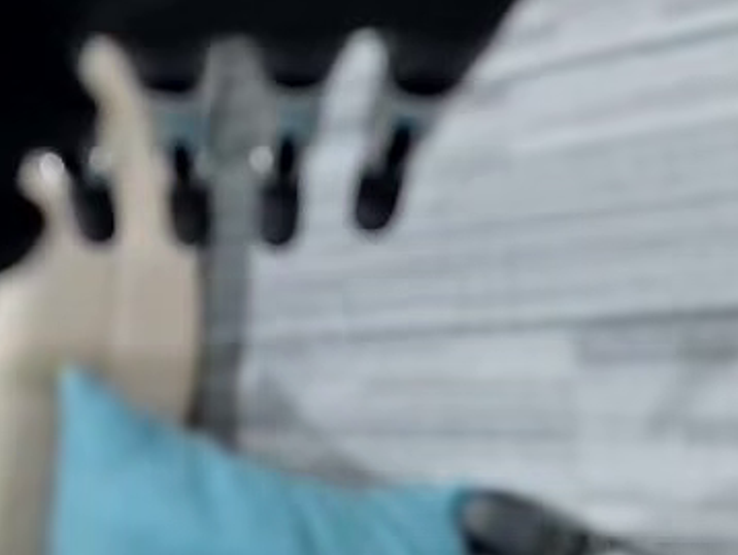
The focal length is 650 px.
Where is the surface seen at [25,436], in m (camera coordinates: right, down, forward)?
(-0.245, 0.113, 0.425)

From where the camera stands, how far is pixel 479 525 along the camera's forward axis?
539mm

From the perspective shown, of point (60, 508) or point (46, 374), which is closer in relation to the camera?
point (60, 508)

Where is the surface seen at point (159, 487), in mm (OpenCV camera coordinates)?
(-134, 136, 396)

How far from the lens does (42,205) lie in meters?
0.074

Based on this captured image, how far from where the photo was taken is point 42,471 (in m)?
0.425

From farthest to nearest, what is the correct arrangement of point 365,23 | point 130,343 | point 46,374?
point 130,343
point 46,374
point 365,23

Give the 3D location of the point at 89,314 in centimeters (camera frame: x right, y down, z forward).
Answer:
(-23.8, 3.0, 52.5)

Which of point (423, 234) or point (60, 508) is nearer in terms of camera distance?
point (60, 508)

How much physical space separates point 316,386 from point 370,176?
53.9 centimetres

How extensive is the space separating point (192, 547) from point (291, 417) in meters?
0.278

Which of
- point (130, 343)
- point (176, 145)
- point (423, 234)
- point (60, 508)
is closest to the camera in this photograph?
point (176, 145)

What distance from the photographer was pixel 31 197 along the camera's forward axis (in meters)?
0.072

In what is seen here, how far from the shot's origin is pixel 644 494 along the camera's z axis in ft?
1.855

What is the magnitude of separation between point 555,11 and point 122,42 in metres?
0.751

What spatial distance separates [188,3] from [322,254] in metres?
0.647

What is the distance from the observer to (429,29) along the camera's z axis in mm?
88

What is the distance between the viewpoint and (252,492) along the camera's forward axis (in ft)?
1.417

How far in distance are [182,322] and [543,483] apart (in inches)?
15.11

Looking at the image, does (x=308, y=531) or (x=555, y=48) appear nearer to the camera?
(x=308, y=531)

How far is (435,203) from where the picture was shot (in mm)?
714

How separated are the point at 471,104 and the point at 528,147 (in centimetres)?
8.5

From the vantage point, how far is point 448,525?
0.536 metres
